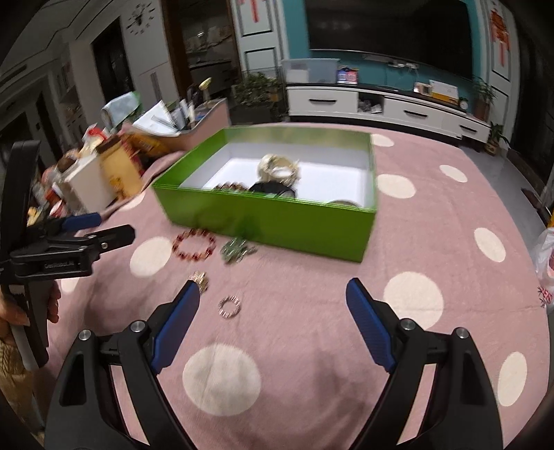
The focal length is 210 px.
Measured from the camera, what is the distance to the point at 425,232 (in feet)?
0.77

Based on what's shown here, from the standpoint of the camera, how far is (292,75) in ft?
4.89

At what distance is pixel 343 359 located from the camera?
0.490ft

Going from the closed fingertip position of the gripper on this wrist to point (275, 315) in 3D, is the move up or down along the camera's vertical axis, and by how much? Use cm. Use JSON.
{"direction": "down", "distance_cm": 5.0}

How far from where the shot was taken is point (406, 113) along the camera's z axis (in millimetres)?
1384

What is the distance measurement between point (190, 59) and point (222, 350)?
425.0 centimetres

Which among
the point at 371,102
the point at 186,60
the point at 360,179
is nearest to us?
the point at 360,179

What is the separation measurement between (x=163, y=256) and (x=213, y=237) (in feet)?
0.25

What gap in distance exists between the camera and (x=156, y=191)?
0.26 meters

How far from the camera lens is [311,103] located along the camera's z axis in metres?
1.61

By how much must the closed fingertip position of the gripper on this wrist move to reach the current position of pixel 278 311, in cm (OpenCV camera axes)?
(0.3, 4.7, 6.3)

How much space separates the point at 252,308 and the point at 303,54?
2.19 m

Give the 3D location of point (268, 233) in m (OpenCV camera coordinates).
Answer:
(-0.006, 0.009, 0.234)

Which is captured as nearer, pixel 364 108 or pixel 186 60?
pixel 364 108

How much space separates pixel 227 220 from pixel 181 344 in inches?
5.83

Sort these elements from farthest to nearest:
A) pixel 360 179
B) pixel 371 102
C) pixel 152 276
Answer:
pixel 371 102
pixel 360 179
pixel 152 276

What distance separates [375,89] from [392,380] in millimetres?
1939

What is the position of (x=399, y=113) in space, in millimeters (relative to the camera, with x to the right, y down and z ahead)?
(1075, -952, 1413)

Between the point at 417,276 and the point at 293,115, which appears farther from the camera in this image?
the point at 293,115

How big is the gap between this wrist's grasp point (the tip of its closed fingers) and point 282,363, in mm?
87

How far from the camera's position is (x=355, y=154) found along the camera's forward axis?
333 millimetres

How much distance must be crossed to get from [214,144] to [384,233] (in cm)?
32.3

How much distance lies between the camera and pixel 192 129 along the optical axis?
0.45m

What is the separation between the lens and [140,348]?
5.6cm

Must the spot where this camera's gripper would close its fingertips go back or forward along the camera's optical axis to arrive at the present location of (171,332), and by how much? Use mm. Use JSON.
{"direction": "back", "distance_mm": 57}

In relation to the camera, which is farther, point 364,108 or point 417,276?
point 364,108

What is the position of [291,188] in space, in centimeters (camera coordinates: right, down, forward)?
(2.4, -4.8, 28.3)
